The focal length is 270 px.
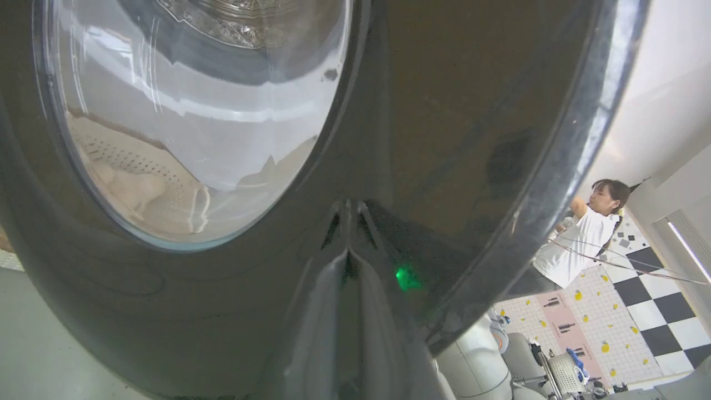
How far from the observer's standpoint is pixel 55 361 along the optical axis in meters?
0.367

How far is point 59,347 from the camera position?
14.86 inches
